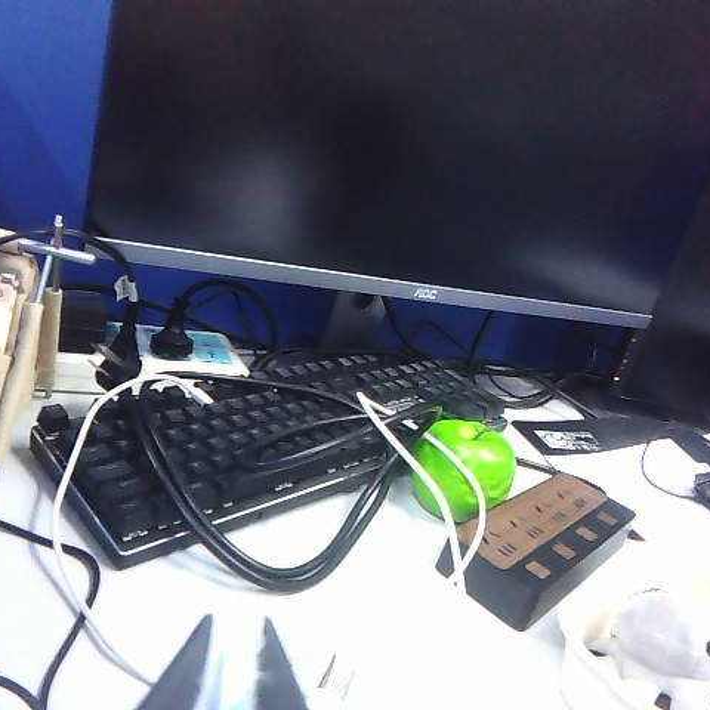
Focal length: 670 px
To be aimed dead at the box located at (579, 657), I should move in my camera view down.
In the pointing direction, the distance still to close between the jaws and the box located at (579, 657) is 175 mm.
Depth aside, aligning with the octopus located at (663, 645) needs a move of 208 mm to the right and 243 mm down.
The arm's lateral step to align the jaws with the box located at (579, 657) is 155 mm to the right.
